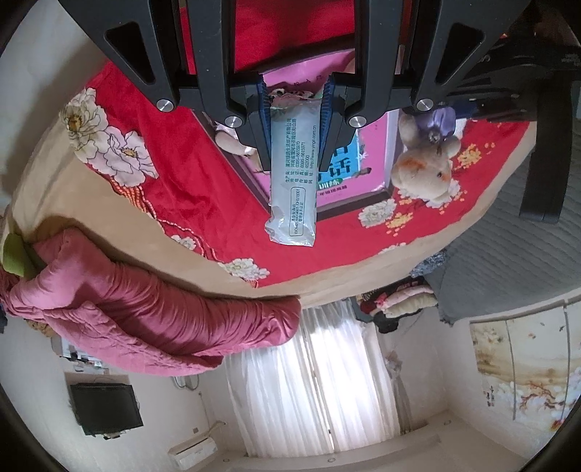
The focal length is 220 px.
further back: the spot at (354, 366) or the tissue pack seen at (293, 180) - the spot at (354, 366)
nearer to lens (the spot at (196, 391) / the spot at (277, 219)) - the spot at (277, 219)
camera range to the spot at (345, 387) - 7.3 ft
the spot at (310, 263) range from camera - 2.4 ft
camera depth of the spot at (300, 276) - 2.9 ft
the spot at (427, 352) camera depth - 7.3 ft
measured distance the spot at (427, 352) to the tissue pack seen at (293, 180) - 10.7 ft
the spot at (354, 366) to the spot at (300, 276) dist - 7.5 ft
